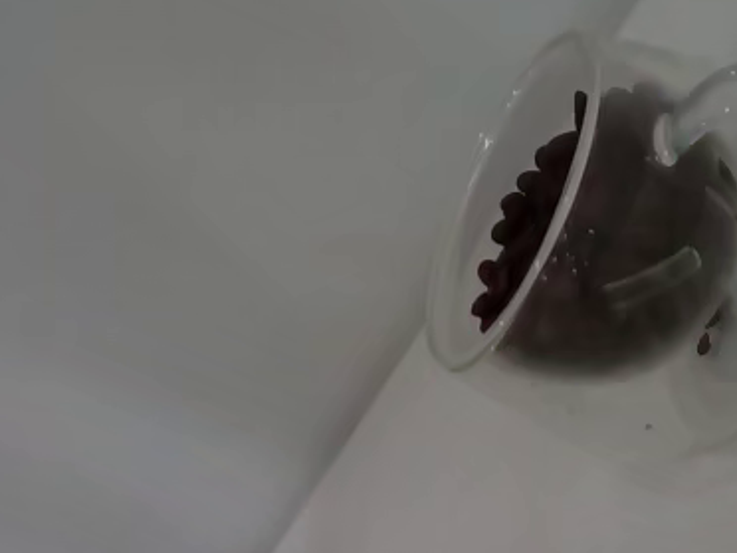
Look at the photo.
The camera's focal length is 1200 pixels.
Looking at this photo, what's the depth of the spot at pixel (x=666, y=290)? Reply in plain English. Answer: It's about 272 mm away.
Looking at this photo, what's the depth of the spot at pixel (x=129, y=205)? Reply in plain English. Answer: It's about 593 mm away.
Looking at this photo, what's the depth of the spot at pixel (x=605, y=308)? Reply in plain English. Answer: It's about 272 mm away.
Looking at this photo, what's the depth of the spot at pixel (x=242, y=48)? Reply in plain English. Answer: It's about 538 mm away.
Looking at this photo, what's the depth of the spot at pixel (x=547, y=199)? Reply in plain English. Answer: It's about 307 mm away.
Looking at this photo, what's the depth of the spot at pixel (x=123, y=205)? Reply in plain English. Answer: It's about 593 mm away.
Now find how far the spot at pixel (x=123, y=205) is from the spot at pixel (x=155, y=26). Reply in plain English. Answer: Looks like 99 mm.
